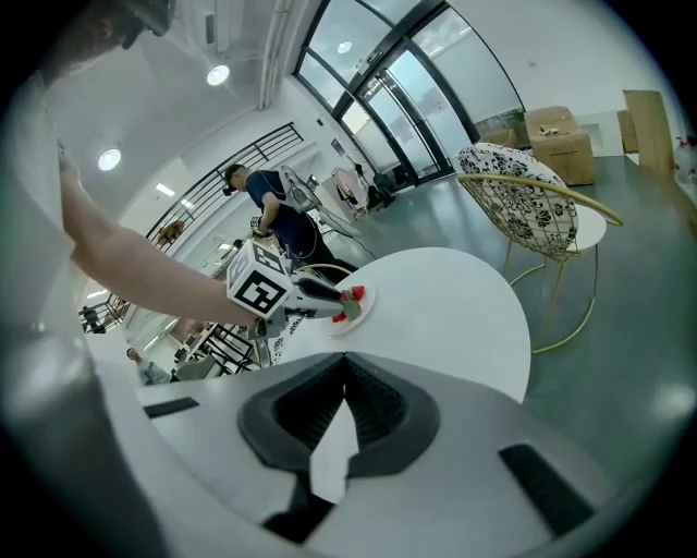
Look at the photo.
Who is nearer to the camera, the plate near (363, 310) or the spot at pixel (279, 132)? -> Looks like the plate near (363, 310).
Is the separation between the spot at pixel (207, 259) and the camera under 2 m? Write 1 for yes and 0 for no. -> 0
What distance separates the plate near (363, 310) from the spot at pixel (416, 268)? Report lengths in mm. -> Estimated: 144 mm.
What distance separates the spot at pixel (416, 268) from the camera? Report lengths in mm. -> The spot at pixel (416, 268) sits about 336 mm away.
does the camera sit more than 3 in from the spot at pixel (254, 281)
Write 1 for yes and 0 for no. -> 1
